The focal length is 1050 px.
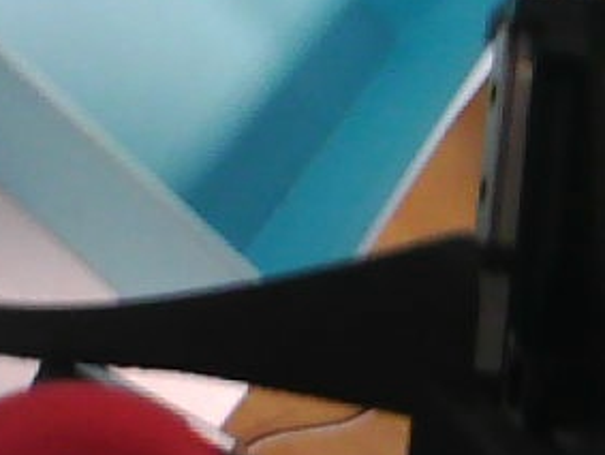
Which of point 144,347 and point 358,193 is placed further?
point 358,193

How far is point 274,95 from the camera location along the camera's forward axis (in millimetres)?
484

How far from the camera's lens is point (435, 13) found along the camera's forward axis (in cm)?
49.4

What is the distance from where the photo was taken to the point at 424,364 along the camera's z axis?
0.15 m

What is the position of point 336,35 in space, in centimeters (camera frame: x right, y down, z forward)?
(1.7, -9.3, 50.8)

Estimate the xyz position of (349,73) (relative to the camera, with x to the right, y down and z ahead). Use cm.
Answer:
(2.3, -7.4, 50.9)

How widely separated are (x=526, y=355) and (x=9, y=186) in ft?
0.97

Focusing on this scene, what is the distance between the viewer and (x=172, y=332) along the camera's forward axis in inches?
6.03

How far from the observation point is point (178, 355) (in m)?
0.15

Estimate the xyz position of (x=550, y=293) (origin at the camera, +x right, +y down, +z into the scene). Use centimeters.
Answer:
(3.3, 0.9, 14.9)

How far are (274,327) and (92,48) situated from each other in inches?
12.38

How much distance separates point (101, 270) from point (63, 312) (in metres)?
0.26

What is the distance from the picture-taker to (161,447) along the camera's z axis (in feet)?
0.30

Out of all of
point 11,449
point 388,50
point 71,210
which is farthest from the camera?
point 388,50

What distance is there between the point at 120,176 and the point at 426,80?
0.17m

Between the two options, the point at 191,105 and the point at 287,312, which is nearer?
the point at 287,312

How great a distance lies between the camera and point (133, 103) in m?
0.45

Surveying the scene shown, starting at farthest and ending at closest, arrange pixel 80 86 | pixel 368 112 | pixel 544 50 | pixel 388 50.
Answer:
pixel 388 50 → pixel 368 112 → pixel 80 86 → pixel 544 50

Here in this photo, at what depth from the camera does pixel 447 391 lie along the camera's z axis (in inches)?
5.88

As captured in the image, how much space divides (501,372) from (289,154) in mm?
337

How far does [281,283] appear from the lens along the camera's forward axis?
0.15 m

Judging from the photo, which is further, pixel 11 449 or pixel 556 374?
pixel 556 374
